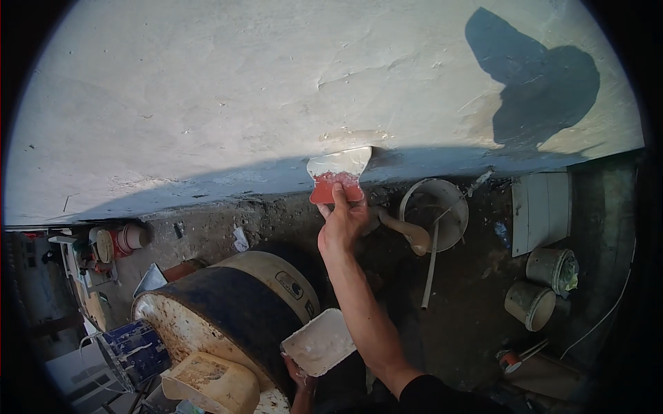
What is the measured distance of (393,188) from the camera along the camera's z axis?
3.879ft

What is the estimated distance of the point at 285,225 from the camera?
1.247 meters

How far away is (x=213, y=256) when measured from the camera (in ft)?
4.242

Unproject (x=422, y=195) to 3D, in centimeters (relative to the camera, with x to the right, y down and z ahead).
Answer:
(53.2, -7.0, 113.5)

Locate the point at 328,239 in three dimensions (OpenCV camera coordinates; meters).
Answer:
(-0.002, 0.049, 0.319)

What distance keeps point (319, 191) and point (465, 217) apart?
730mm

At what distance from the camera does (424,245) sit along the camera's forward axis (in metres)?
0.414

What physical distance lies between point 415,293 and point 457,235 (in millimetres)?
452

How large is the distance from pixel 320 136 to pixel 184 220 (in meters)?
1.481

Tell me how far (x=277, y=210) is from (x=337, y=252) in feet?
3.220

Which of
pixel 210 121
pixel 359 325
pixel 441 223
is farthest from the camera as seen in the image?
pixel 441 223

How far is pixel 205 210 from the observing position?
1.202 metres

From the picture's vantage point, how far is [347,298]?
12.42 inches

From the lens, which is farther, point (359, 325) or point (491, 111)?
point (359, 325)

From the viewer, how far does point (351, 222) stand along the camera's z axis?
1.055ft

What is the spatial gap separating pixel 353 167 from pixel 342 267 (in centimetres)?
17.2

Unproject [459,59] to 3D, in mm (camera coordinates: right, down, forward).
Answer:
(106, -121, 115)

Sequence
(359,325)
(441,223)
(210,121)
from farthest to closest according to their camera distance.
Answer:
(441,223) → (359,325) → (210,121)

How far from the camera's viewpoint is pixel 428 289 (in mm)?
599

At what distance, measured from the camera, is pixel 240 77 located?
13.0 cm

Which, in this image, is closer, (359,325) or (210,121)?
(210,121)

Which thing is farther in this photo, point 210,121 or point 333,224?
point 333,224

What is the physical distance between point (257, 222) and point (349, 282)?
1050 mm
